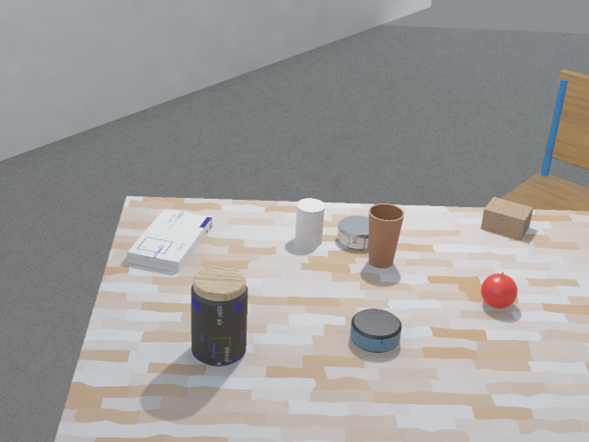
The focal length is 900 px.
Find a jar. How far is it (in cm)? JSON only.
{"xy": [219, 315], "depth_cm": 138.2}
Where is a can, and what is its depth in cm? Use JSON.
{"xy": [353, 232], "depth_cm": 176.0}
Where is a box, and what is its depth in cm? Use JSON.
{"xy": [169, 240], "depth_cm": 172.0}
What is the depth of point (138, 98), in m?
4.654
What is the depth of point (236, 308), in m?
1.388
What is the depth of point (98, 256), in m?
3.455
